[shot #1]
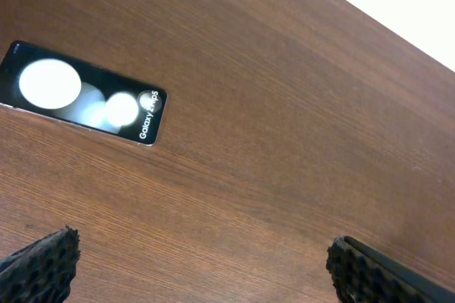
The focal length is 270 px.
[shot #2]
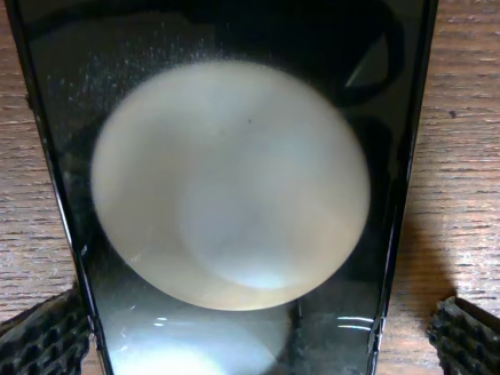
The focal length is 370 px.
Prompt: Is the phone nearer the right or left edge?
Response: right

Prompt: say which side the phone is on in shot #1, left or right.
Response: left

